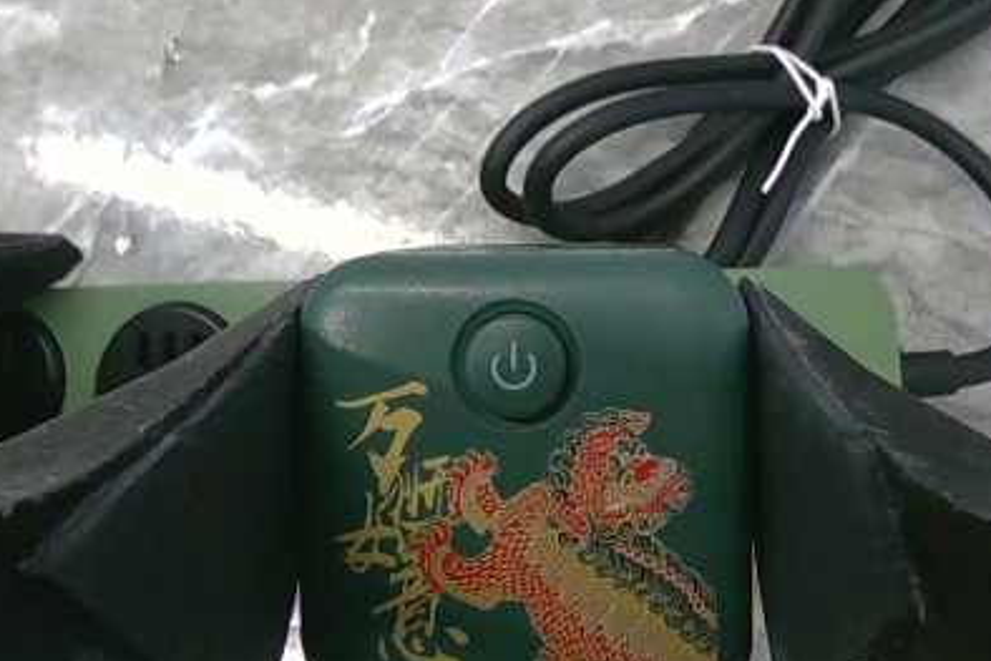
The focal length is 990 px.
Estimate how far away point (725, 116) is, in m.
0.250
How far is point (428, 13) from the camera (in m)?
0.282
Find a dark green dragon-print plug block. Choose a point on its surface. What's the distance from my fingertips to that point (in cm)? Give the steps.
Where the fingertips would meet: pixel (528, 308), depth ≈ 14.9 cm
Dark green dragon-print plug block: pixel (526, 498), depth ≈ 11.5 cm
Forward = object depth − fingertip depth = 11.5 − 14.9 = -3.4 cm
Right of the fingertips ≈ 0.1 cm
Down from the fingertips ≈ 1.8 cm
Straight-line distance = √(forward² + right² + down²) = √((-3.4)² + 0.1² + 1.8²) = 3.8 cm
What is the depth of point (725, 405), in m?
0.117
